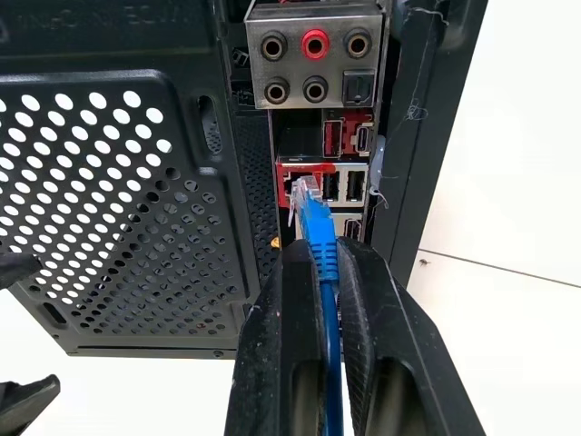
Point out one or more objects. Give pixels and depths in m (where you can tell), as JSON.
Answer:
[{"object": "red-framed port", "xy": [292, 186], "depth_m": 0.127}, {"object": "blue ethernet cable", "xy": [319, 228]}]

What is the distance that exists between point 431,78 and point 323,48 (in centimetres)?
3.2

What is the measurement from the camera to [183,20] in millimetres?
94

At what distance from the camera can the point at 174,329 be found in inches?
7.58

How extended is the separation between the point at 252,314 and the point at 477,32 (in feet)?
0.295

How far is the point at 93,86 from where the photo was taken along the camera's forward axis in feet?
0.342

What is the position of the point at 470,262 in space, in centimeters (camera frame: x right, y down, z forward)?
(13.0, 3.1, 25.2)

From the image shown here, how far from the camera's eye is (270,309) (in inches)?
2.69

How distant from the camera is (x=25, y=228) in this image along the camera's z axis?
144 millimetres

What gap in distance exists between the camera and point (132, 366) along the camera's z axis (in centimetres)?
21.5

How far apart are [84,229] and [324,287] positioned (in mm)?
107

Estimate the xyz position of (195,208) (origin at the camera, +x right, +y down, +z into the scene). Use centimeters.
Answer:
(-3.4, -0.4, 13.5)

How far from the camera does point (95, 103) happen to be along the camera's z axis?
10.8cm

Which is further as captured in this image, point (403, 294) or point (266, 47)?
point (266, 47)

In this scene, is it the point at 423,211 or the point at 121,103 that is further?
the point at 423,211

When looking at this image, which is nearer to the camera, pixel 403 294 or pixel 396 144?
pixel 403 294

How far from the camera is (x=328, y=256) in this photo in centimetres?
9.4

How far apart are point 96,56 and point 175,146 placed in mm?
33
